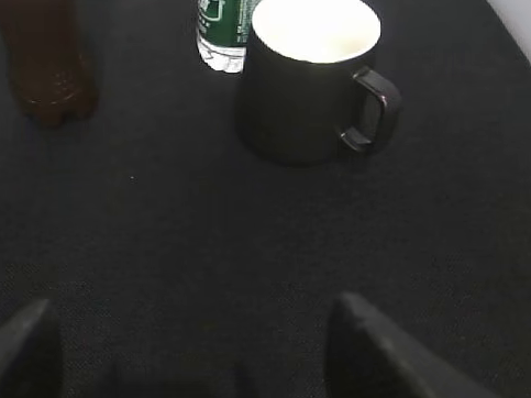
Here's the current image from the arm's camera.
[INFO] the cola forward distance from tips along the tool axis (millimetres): 269
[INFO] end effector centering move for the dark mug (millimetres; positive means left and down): -72, -20
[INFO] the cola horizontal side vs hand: left
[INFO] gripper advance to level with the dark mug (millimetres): 243
